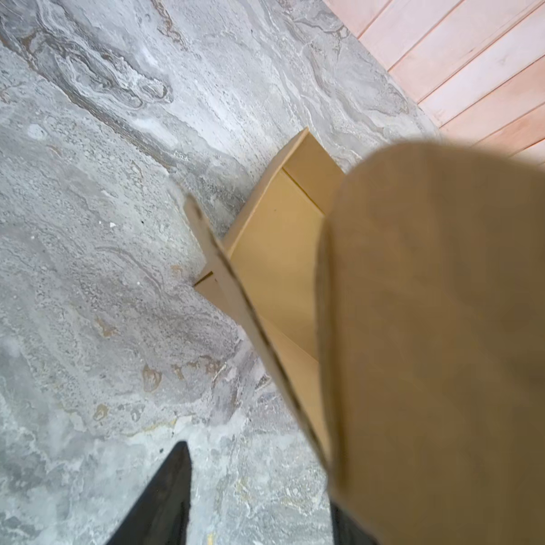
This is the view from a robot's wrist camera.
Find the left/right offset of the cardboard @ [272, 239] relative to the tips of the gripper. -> Maybe 11 millimetres to the right.
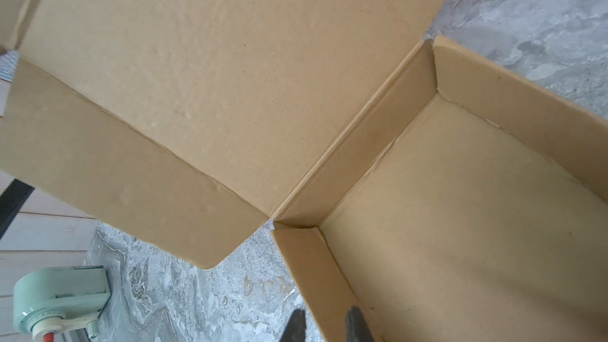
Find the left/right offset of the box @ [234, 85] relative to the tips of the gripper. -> Maybe 49 millimetres to the left.
